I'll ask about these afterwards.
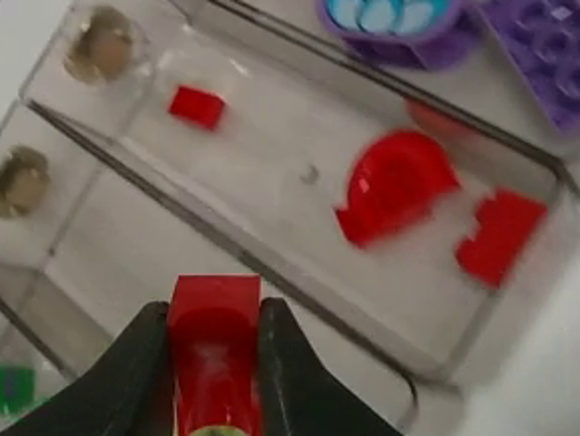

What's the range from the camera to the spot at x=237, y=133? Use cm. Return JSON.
{"value_cm": 37.2}
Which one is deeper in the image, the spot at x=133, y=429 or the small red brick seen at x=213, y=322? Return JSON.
{"value": "small red brick seen at x=213, y=322"}
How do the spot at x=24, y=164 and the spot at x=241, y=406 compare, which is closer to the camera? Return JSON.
{"value": "spot at x=241, y=406"}
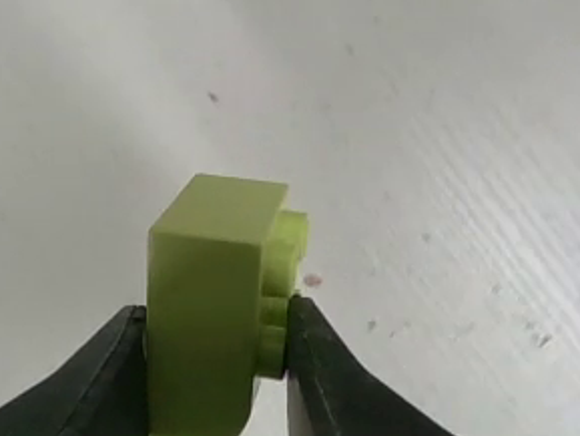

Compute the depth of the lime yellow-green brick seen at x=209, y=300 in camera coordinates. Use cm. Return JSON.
{"value_cm": 13.2}
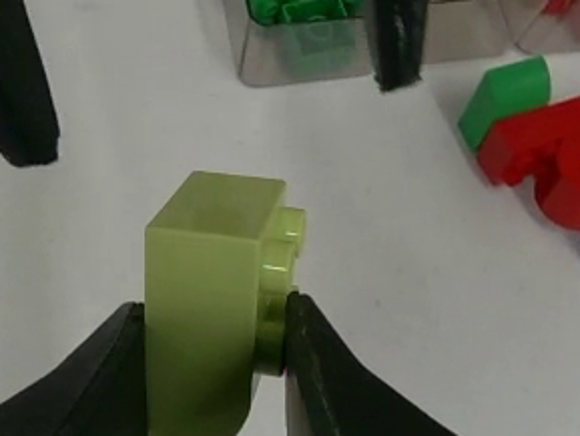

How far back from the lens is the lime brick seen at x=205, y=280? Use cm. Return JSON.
{"value_cm": 13.1}
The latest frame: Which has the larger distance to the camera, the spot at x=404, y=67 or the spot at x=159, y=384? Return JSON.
{"value": "spot at x=159, y=384"}
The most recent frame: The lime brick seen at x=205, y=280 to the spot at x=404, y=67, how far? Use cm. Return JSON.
{"value_cm": 4.7}
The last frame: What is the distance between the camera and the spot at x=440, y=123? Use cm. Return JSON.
{"value_cm": 42.4}
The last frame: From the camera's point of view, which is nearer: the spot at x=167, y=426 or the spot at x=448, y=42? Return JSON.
{"value": "spot at x=167, y=426"}
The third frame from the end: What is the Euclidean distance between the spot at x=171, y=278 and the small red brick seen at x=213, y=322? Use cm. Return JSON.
{"value_cm": 23.8}
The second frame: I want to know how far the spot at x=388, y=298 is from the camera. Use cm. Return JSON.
{"value_cm": 26.9}
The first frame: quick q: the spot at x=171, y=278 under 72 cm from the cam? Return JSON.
{"value": true}
